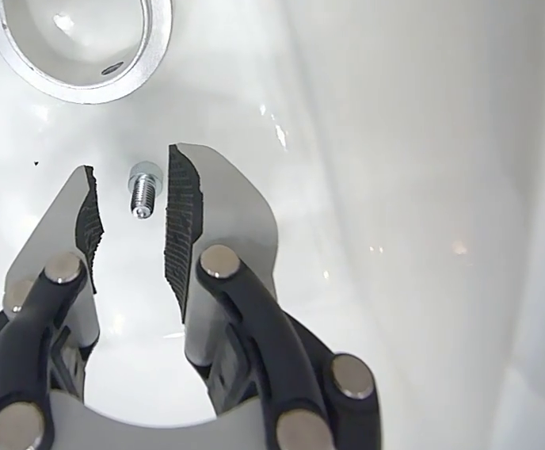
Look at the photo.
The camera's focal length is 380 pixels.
Measured from the camera, the surface at (x=115, y=81) is ten centimetres away.
Between the small silver bolt located at (x=140, y=191) and the surface at (x=88, y=328), the one more in the foreground is the surface at (x=88, y=328).
The surface at (x=396, y=246) is farther from the camera than the surface at (x=527, y=51) by seven centimetres.
Between the surface at (x=468, y=115) and the surface at (x=421, y=10), the one closer to the camera is the surface at (x=421, y=10).
The depth of the surface at (x=358, y=101) is thirteen centimetres.
The distance from the surface at (x=88, y=328) to the small silver bolt located at (x=140, y=191) is six centimetres.
